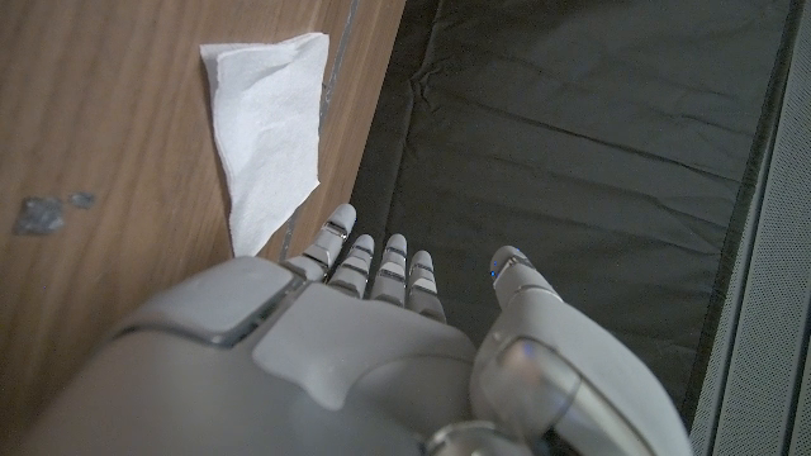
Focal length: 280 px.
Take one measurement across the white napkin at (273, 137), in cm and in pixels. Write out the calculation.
Real span ≈ 14.7 cm
Endpoints: (264, 44), (283, 223)
Span in pixels = sqrt((283 - 264)^2 + (223 - 44)^2) = 180 px
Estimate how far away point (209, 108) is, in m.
0.157
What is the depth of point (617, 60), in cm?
61.2
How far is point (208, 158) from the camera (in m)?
0.167
